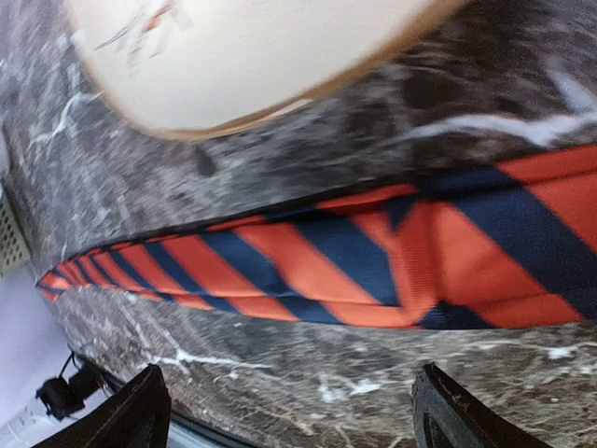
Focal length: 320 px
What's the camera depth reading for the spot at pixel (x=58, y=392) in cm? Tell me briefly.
Roughly 48.0 centimeters.
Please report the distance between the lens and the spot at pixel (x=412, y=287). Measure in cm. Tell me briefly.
Roughly 9.1 centimeters.
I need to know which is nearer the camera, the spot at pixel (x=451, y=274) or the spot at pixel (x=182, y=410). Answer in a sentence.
The spot at pixel (x=451, y=274) is the nearer one.
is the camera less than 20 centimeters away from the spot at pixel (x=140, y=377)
Yes
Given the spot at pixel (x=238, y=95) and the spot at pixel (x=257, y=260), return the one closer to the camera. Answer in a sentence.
I'd say the spot at pixel (x=238, y=95).
